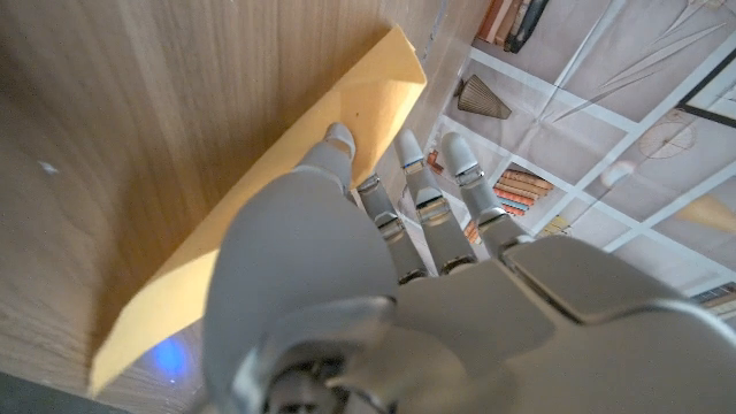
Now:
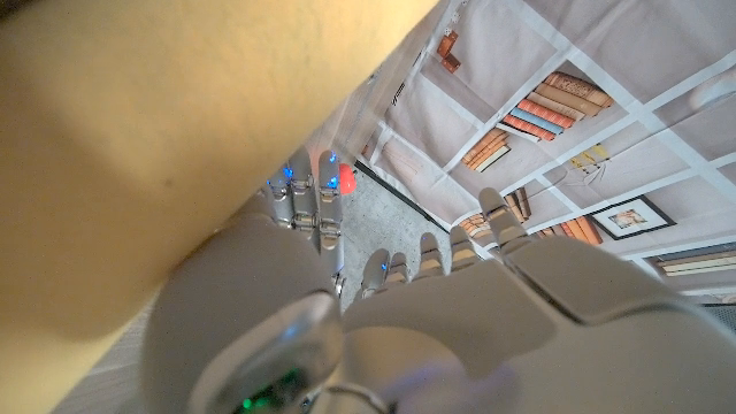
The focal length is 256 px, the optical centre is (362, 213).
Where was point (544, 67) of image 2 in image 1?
[499, 167]
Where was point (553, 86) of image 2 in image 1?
[510, 178]
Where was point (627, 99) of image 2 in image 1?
[561, 183]
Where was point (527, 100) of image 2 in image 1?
[495, 188]
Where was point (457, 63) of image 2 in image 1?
[441, 168]
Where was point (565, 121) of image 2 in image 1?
[527, 200]
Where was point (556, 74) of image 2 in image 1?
[508, 170]
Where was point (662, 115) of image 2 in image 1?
[590, 192]
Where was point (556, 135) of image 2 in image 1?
[524, 211]
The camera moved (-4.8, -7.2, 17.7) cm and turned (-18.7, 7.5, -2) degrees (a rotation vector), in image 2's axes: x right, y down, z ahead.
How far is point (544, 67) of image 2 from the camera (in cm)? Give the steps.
Match in image 1: (499, 167)
Lens distortion: small, but non-square pixels can throw off triangulation
Depth ≈ 45.2 cm
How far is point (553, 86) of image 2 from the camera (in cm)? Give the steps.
Match in image 1: (510, 178)
Lens distortion: small, but non-square pixels can throw off triangulation
Depth ≈ 46.4 cm
